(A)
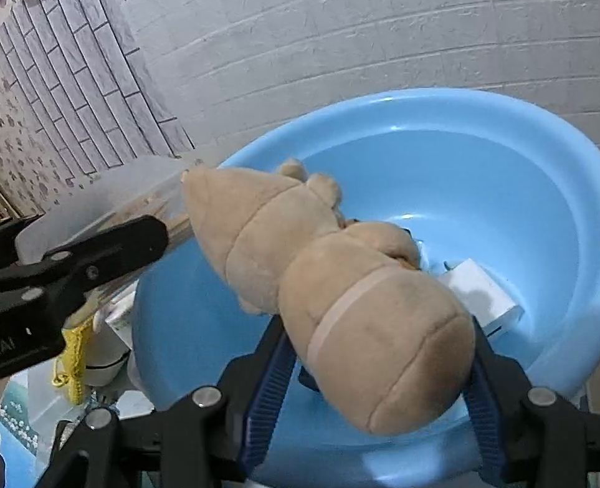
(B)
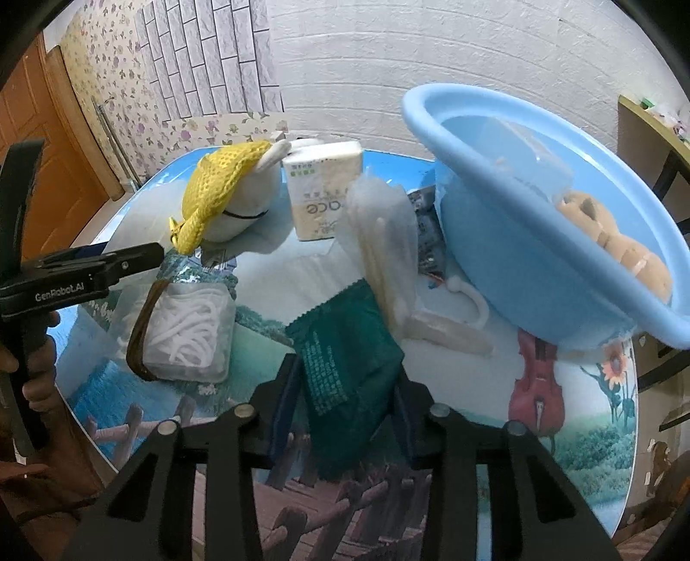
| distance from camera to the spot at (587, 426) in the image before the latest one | 5.8 cm |
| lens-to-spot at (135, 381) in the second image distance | 12.7 cm |
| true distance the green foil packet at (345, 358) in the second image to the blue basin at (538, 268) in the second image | 8.9 cm |
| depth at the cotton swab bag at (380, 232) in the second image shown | 11.2 cm |
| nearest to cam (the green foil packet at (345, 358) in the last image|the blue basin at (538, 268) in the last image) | the blue basin |
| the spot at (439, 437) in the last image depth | 6.7 cm |
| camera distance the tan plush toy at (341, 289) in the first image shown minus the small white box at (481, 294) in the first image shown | -9.8 cm |
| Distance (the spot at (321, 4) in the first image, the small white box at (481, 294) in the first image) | 56.5 cm |
